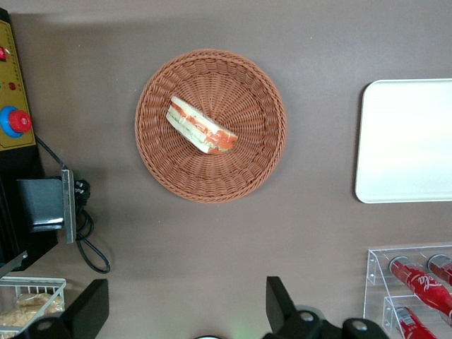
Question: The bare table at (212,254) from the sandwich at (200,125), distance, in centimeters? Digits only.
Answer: 30.5

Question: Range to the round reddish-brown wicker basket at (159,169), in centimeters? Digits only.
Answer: 55.9

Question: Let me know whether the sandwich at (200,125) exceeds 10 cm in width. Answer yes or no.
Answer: No

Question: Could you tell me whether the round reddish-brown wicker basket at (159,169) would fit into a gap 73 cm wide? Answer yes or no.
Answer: Yes

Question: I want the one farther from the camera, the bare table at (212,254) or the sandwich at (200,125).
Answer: bare table

